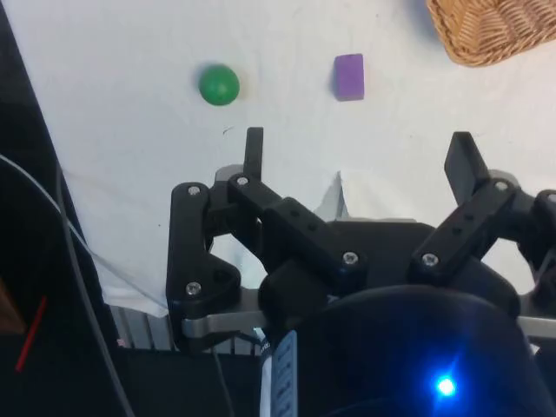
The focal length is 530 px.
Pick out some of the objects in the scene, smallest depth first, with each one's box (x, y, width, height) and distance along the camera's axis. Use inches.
wicker basket: [427, 0, 129, 66], 19.2 in
green ball: [199, 64, 41, 42], 21.9 in
purple block: [334, 54, 31, 47], 22.0 in
red stick: [15, 295, 32, 78], 44.2 in

